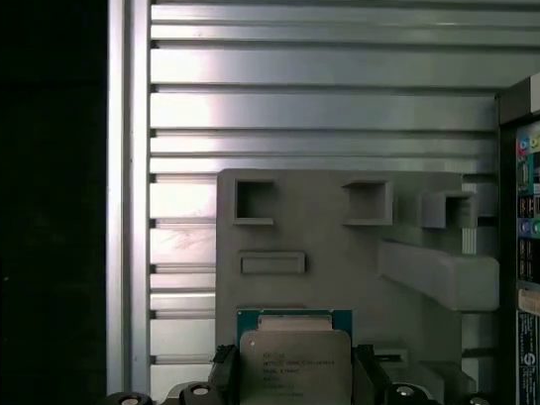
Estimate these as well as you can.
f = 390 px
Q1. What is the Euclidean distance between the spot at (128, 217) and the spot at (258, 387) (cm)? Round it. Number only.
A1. 24

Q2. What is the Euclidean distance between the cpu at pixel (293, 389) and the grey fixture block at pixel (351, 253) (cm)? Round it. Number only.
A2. 21

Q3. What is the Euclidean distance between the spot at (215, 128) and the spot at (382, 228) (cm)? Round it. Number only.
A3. 17

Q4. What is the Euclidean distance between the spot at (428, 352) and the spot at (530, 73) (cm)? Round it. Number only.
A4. 27

